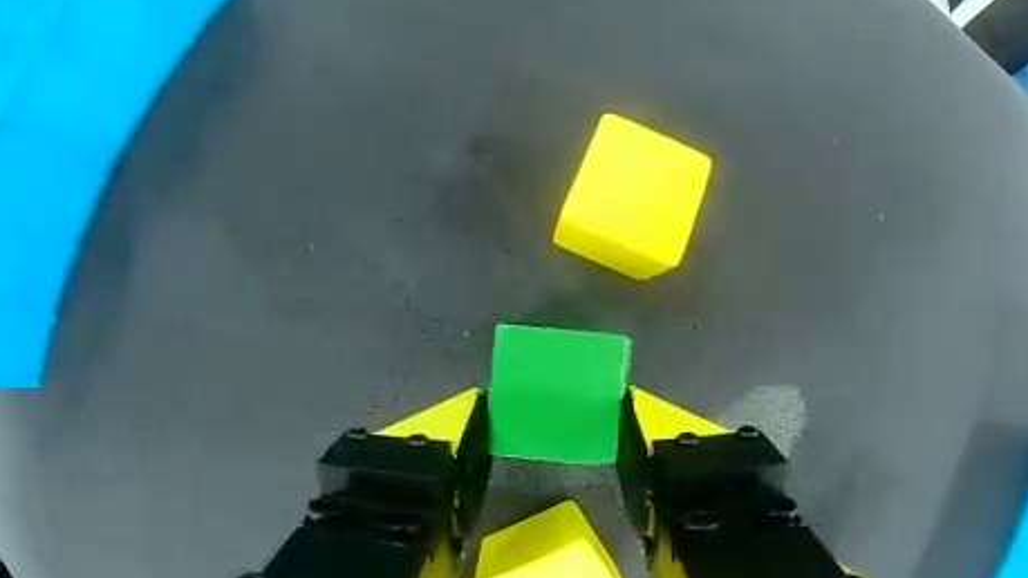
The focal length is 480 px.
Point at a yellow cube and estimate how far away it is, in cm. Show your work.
Location: (634, 198)
Edges: (576, 176), (694, 225)
Apparent size = √((694 − 576)² + (225 − 176)²) = 128 px
Actual size ≈ 3.0 cm
Distance from the camera = focal length × actual size / apparent size = 480 × 3.0 / 128 = 11.2 cm
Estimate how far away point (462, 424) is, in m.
0.094
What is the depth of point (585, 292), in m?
0.131
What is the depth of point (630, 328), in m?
0.129
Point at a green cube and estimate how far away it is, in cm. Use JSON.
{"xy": [561, 390], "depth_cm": 9.9}
